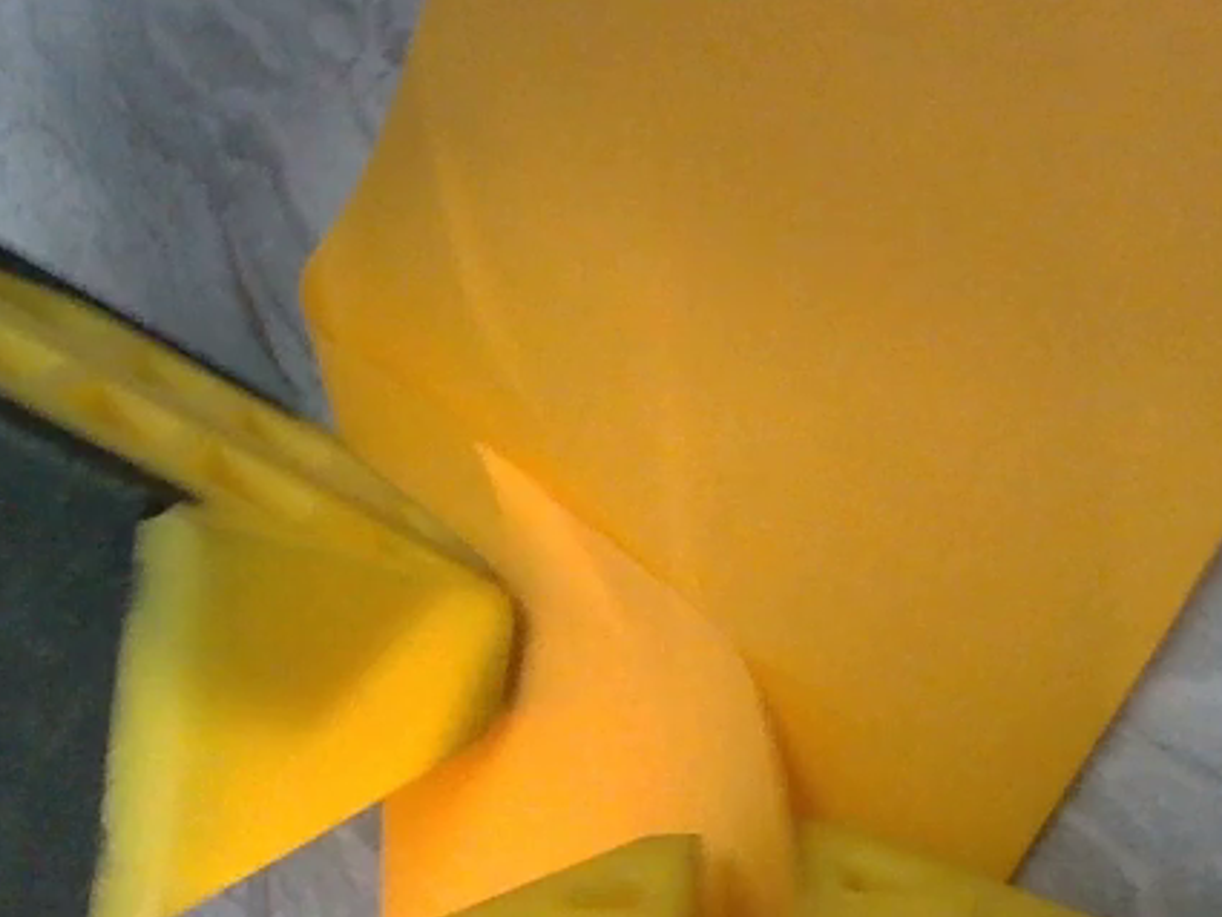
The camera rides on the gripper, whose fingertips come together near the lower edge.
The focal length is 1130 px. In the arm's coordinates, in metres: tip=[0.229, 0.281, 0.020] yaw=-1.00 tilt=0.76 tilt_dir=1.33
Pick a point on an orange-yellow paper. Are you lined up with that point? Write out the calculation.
Orange-yellow paper: at (898, 176)
Spot straight below the gripper: (746, 883)
Offset right in the image ~ 0.015 m
Offset up in the image ~ 0.058 m
Image right, in the arm's axes = (cos(yaw), sin(yaw)) = (cos(-1.00), sin(-1.00)) = (0.540, -0.841)
Image up, in the arm's axes = (-sin(yaw), cos(yaw)) = (0.841, 0.540)
Move = offset right * image right + offset up * image up = 0.015 * (0.540, -0.841) + 0.058 * (0.841, 0.540) = (0.057, 0.019) m
Target = tip + move = (0.229, 0.281) + (0.057, 0.019) = (0.286, 0.300) m
Length of the move = sqrt(0.057**2 + 0.019**2) = 0.060 m
Lined up (within 0.02 m)? 0.060 >= 0.02, so no
